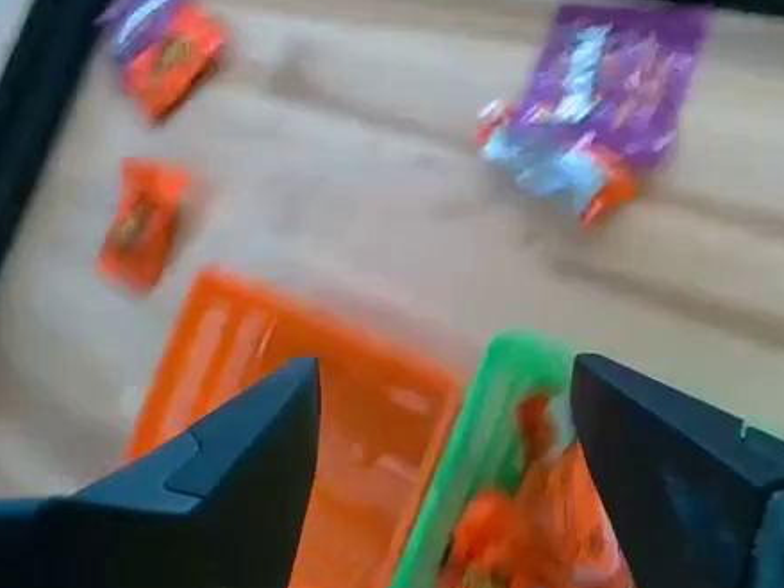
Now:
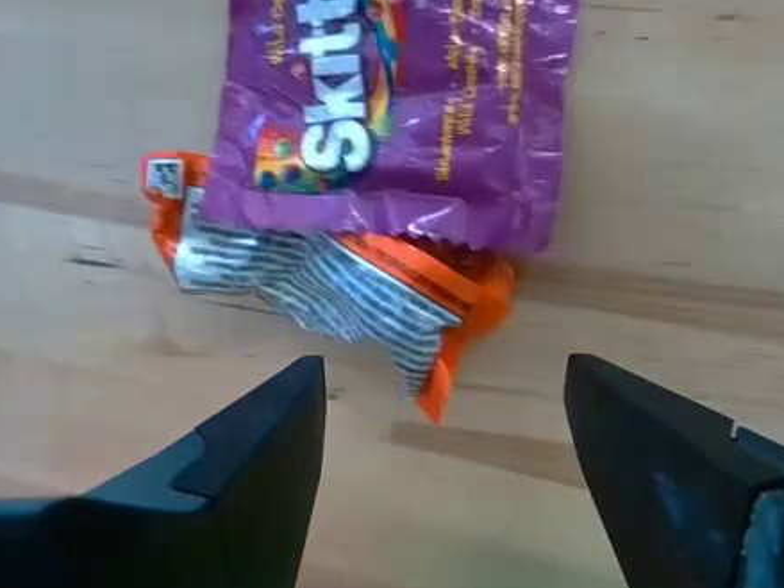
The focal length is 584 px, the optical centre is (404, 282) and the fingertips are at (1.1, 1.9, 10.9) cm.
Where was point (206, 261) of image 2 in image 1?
[498, 152]
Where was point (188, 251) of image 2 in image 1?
[491, 147]
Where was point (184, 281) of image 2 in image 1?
[489, 155]
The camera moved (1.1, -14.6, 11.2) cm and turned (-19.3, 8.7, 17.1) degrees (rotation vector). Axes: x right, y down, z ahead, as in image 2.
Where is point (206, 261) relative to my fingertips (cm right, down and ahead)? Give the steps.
Same point in image 1: (498, 152)
Lens distortion: small
Corrected for the turn = (498, 152) rotated by (19.3, -8.7, -17.1) degrees = (336, -88)
Shift in y = -88 - 261 = -349 px
Pixels from centre = -88 - 282 = -370 px
Depth = (focal length * move down - pixels from centre * move ahead) / shift = (584 * (-14.6) - (-370) * 11.2) / (-349) = (-8526.4 - (-4144)) / (-349) = -4382.4 / (-349) = 12.6 cm
Right of the camera = (x - centre x) * depth / focal length = (206 - 404) * 12.6 / 584 = -4.3 cm
Down from the camera = (y - centre y) * depth / focal length = (261 - 282) * 12.6 / 584 = -0.5 cm
Offset = (right, down, depth) - fingertips = (-4.3, -0.5, 12.6) - (1.1, 1.9, 10.9) = (-5.4, -2.4, 1.7) cm
Between the fingers? no
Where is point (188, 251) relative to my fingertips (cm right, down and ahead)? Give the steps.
Same point in image 1: (491, 147)
Lens distortion: small
Corrected for the turn = (491, 147) rotated by (19.3, -8.7, -17.1) degrees = (326, -93)
Shift in y = -93 - 251 = -344 px
Pixels from centre = -93 - 282 = -375 px
Depth = (focal length * move down - pixels from centre * move ahead) / shift = (584 * (-14.6) - (-375) * 11.2) / (-344) = (-8526.4 - (-4200)) / (-344) = -4326.4 / (-344) = 12.6 cm
Right of the camera = (x - centre x) * depth / focal length = (188 - 404) * 12.6 / 584 = -4.7 cm
Down from the camera = (y - centre y) * depth / focal length = (251 - 282) * 12.6 / 584 = -0.7 cm
Offset = (right, down, depth) - fingertips = (-4.7, -0.7, 12.6) - (1.1, 1.9, 10.9) = (-5.8, -2.6, 1.7) cm
Between the fingers? no
